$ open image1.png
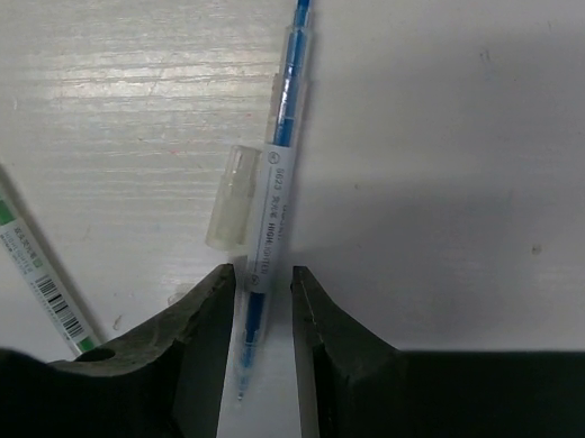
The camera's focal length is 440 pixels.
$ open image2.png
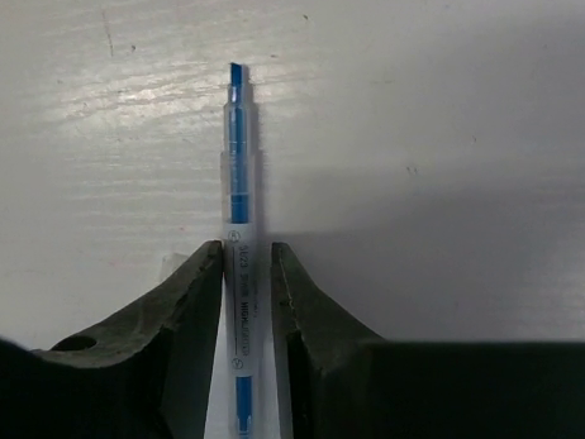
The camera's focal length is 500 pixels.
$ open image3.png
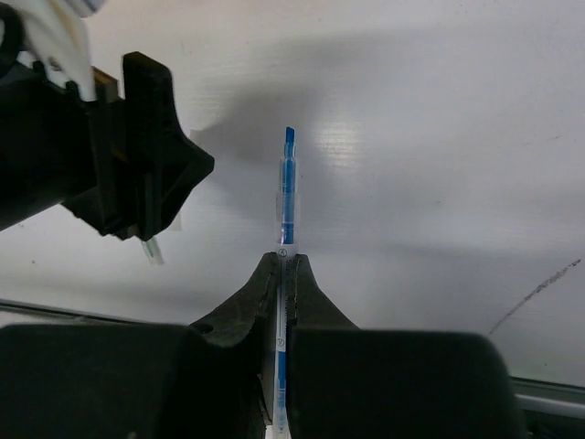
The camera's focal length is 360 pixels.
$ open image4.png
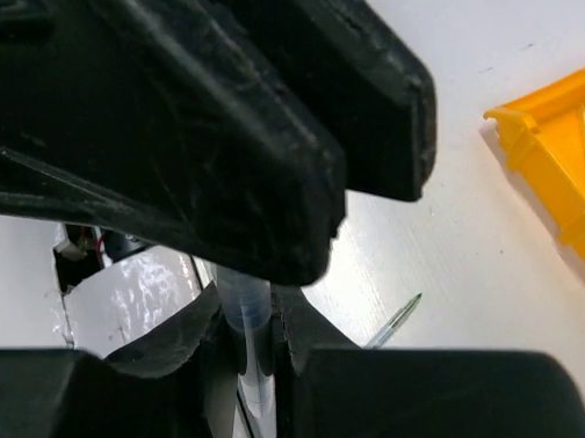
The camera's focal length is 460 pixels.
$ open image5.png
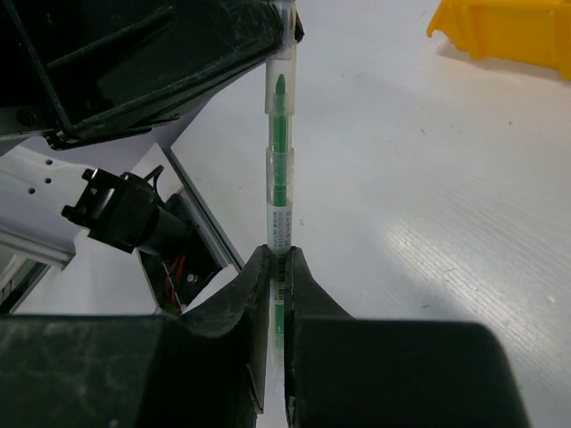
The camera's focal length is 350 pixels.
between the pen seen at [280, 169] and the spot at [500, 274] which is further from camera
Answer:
The spot at [500, 274].
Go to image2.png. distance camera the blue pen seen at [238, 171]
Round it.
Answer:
14 cm.
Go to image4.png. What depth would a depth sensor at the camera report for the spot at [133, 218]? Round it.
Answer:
7 cm.
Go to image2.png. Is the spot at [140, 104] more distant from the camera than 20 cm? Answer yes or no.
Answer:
No.
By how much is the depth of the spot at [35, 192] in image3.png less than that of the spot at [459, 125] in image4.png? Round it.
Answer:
35 cm.
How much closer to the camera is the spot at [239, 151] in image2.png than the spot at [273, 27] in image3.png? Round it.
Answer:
13 cm.
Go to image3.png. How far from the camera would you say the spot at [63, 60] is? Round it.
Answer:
14 cm.
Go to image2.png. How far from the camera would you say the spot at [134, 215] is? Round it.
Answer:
15 cm.
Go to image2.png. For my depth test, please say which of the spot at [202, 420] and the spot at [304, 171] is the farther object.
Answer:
The spot at [304, 171].
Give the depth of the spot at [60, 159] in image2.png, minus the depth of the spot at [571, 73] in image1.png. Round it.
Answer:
3 cm.
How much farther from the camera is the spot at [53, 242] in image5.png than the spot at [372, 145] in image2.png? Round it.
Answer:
56 cm.
